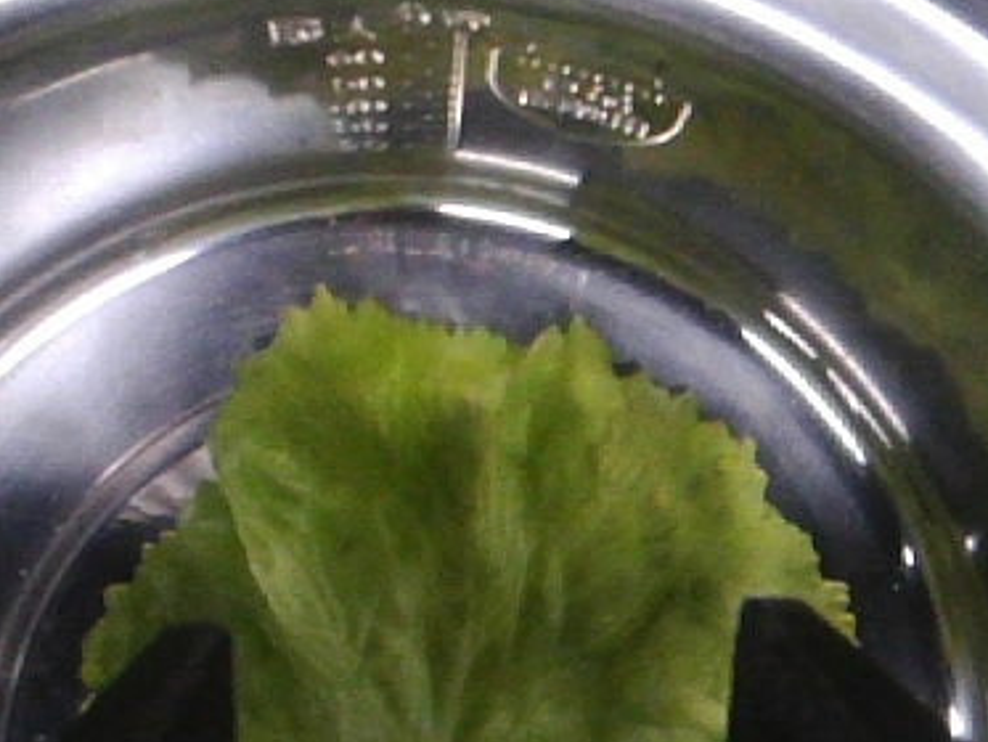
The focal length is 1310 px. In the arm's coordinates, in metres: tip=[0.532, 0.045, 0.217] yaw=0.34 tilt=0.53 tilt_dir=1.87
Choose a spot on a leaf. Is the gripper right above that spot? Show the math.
Leaf: pixel (480, 555)
Spot straight below the gripper: (461, 666)
Offset right in the picture ~ 0.002 m
Offset up in the picture ~ 0.013 m
Picture right, in the arm's axes = (cos(yaw), sin(yaw)) = (cos(0.34), sin(0.34)) = (0.943, 0.333)
Picture up, in the arm's axes = (-sin(yaw), cos(yaw)) = (-0.333, 0.943)
Move = offset right * picture right + offset up * picture up = 0.002 * (0.943, 0.333) + 0.013 * (-0.333, 0.943) = (-0.002, 0.013) m
Target = tip + move = (0.532, 0.045) + (-0.002, 0.013) = (0.530, 0.058) m
Length of the move = sqrt((-0.002)**2 + 0.013**2) = 0.013 m
Lined up (within 0.02 m)? 0.013 < 0.02, so yes
